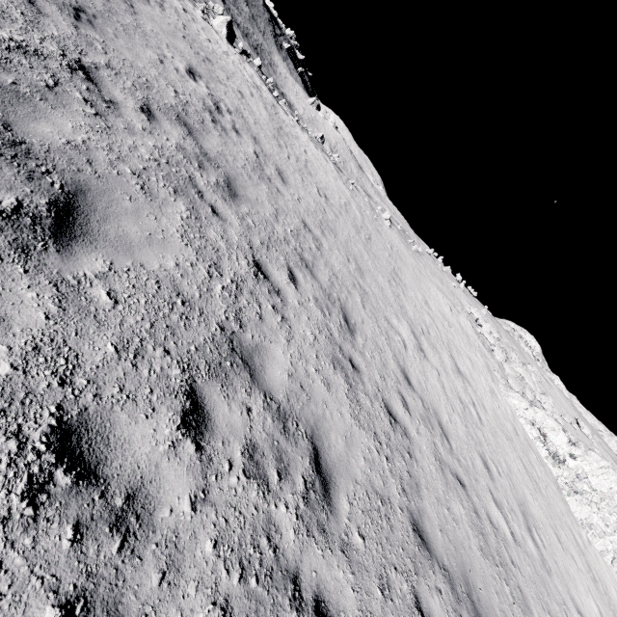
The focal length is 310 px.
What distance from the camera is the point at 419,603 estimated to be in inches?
162

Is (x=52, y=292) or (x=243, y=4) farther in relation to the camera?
(x=243, y=4)

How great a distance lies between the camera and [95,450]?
7.45ft

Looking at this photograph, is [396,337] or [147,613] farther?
[396,337]

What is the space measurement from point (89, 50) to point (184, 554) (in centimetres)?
763

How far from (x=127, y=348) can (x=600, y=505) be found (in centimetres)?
1853

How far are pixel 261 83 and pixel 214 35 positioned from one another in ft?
11.9

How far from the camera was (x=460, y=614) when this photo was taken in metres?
4.67

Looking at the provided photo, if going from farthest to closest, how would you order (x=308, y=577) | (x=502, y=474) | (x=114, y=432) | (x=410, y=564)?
(x=502, y=474) → (x=410, y=564) → (x=308, y=577) → (x=114, y=432)

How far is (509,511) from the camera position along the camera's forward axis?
877 cm

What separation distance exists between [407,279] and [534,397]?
10430 mm

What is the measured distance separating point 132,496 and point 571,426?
2504 cm

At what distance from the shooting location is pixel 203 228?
512 cm

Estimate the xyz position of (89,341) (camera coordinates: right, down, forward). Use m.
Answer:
(-1.89, 0.29, 2.65)

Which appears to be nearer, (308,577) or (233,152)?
(308,577)

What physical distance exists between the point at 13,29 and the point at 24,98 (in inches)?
59.7

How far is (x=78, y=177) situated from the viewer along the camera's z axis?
3.59 metres

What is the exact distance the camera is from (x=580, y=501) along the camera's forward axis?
12.8 meters

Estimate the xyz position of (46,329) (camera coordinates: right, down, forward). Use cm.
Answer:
(-208, 16, 245)

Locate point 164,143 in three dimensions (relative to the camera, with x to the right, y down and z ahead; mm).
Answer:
(-2648, -3038, 5668)

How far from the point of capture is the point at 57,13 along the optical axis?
525 centimetres

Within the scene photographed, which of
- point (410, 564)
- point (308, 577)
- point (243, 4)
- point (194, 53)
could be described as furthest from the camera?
point (243, 4)

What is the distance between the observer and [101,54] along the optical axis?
566 centimetres
